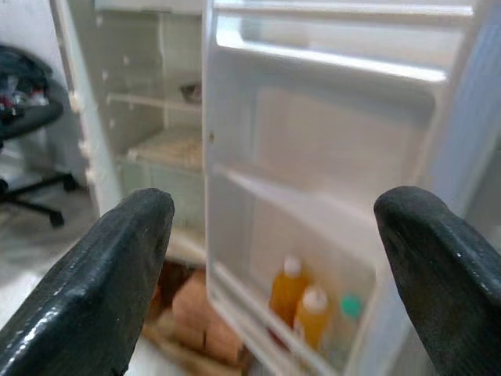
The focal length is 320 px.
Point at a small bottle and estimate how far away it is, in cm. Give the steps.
Pixel: (314, 313)
Opposite edges: (307, 343), (321, 288)
Apparent size = sqrt((321 - 307)^2 + (343 - 288)^2) = 57 px
True size: about 8.7 cm
Distance from the camera = focal length * true size / apparent size = 320 * 8.7 / 57 = 48.8 cm
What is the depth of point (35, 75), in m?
1.195
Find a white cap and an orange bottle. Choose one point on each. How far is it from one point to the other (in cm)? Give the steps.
White cap: at (293, 266), depth: about 53.3 cm
Orange bottle: at (291, 282), depth: about 53.0 cm
Gap across the image: about 2.5 cm
Depth gap = 53.3 - 53.0 = 0.3 cm
Straight-line distance = sqrt(gap across the image^2 + depth gap^2) = sqrt(2.5^2 + 0.3^2) = 2.5 cm
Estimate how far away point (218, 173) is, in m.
0.548
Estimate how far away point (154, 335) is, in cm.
88.3
